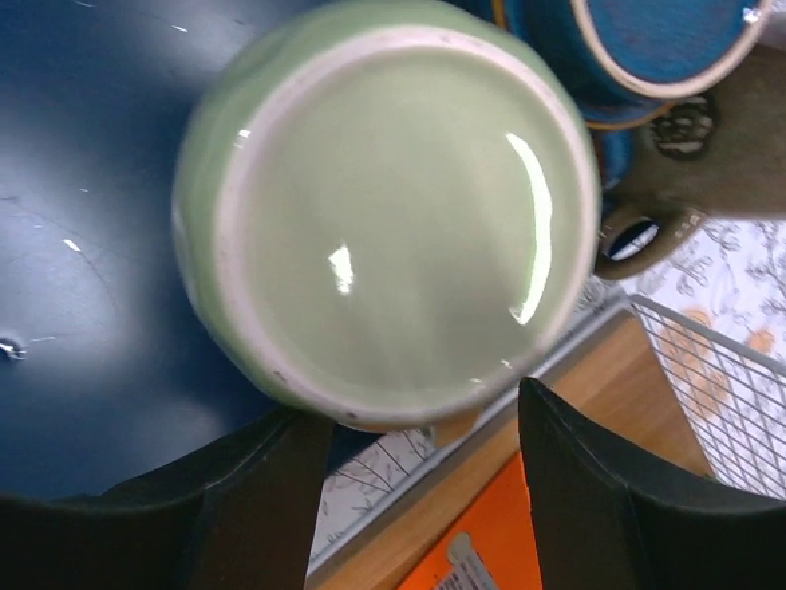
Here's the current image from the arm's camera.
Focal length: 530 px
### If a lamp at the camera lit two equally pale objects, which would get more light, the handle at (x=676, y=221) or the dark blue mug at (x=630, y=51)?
the dark blue mug

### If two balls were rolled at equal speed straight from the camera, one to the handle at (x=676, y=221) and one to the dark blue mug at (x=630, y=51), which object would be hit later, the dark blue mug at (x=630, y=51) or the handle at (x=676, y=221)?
the handle

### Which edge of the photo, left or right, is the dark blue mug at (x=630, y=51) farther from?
left

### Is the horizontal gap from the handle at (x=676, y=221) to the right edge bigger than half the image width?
no

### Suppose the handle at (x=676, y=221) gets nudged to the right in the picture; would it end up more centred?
no

